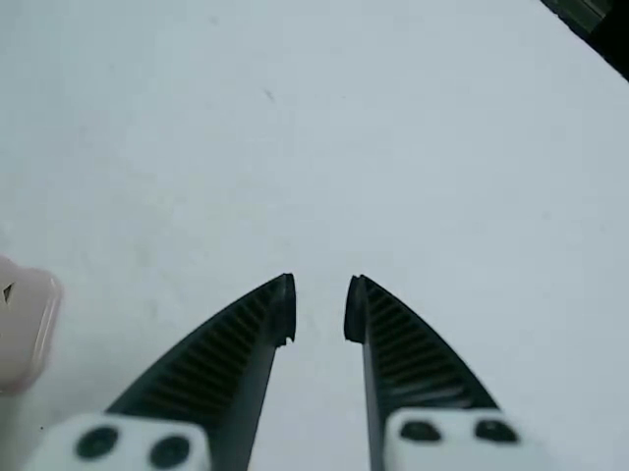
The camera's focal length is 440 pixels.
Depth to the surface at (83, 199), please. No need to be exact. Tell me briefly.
Depth: 30 centimeters.
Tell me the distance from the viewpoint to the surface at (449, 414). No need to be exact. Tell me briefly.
Around 8 centimeters.
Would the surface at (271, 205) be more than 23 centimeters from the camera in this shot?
Yes.
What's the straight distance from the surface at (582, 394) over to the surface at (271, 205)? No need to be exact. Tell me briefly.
About 24 centimeters, straight-line.
